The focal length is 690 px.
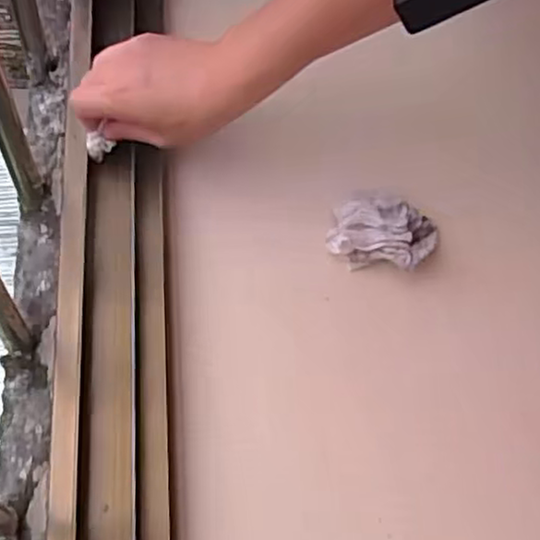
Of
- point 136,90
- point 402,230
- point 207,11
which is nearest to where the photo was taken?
point 136,90

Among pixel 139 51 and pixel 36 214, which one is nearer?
pixel 139 51

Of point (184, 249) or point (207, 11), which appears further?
point (207, 11)

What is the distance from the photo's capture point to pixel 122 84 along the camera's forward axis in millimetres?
410

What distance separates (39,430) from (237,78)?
9.78 inches

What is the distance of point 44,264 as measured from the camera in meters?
0.47

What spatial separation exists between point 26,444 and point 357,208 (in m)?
0.26

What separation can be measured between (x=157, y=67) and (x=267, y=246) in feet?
0.49

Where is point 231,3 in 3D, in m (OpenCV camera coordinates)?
(-0.034, -0.223, 0.573)

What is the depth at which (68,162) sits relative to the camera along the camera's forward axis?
1.564ft

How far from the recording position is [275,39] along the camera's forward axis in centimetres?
37.3

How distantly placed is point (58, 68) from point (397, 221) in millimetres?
283

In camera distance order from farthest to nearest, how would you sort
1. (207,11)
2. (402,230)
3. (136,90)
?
(207,11) > (402,230) > (136,90)

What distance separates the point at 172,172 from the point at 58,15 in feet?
0.65

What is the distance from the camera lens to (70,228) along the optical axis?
18.21 inches

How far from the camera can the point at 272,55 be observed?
1.241 feet

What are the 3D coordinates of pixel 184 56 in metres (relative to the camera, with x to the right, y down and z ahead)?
(-0.053, -0.129, 0.411)

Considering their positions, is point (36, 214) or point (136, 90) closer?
point (136, 90)

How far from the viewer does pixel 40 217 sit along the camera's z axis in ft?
1.58

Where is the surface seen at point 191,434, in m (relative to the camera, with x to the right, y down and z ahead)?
(-0.060, 0.124, 0.515)

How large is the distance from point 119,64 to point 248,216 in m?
0.14

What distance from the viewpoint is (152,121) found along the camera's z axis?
1.372 ft

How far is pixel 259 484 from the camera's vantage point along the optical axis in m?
0.52
